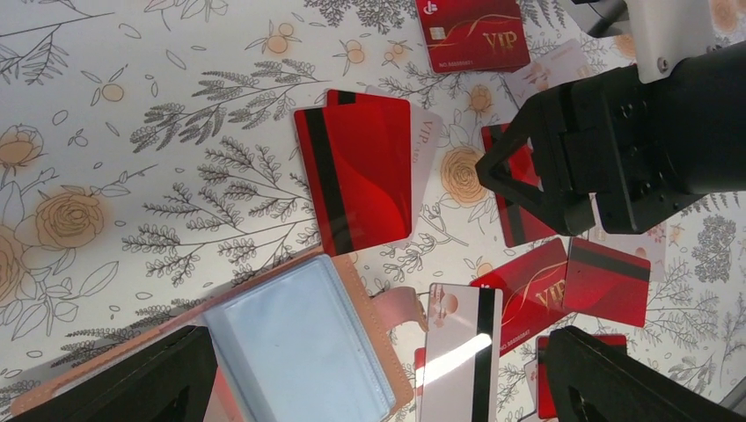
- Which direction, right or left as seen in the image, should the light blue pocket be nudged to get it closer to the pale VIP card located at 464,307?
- Right.
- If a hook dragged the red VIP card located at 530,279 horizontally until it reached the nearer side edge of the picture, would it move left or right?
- Right.
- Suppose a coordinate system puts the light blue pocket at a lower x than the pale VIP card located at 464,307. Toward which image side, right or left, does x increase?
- Right.
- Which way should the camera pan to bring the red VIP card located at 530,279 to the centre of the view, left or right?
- Right.
